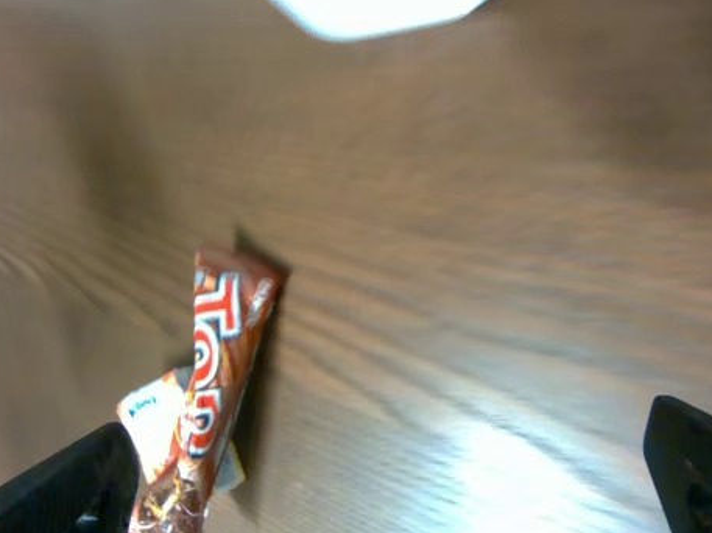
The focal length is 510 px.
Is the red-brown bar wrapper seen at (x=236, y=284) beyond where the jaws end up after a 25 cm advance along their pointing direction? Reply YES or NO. NO
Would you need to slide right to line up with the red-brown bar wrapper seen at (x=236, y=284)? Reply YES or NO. NO
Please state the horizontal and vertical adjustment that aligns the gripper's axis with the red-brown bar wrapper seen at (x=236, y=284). left 7.2 cm, then down 4.2 cm
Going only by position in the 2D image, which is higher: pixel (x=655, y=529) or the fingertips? the fingertips
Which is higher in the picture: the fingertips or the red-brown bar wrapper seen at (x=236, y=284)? the red-brown bar wrapper seen at (x=236, y=284)
